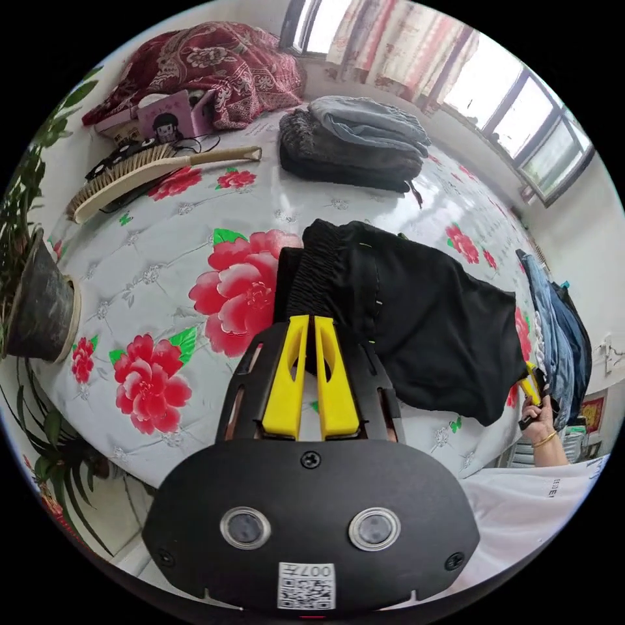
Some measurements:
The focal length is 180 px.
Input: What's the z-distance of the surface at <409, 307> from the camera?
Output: 238mm
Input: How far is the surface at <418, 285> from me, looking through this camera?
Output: 249mm
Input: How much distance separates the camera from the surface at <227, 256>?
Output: 243mm
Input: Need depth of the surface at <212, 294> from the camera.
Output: 223mm
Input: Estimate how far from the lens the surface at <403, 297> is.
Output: 239mm
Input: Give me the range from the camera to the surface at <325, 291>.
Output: 217mm
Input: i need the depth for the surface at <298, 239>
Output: 275mm
